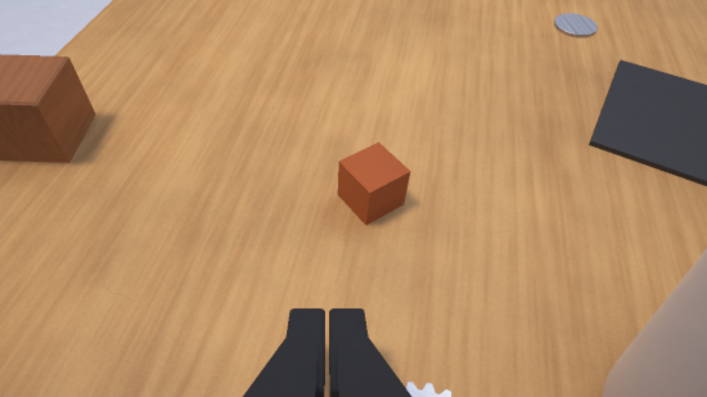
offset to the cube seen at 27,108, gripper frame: 4 inches to the left, 2 inches up, 2 inches forward
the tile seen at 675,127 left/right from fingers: 6 inches to the right
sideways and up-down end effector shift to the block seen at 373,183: 1 inch to the right, 1 inch up
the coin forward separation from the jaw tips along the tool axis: 6 inches
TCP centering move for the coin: 5 inches to the right, 3 inches up
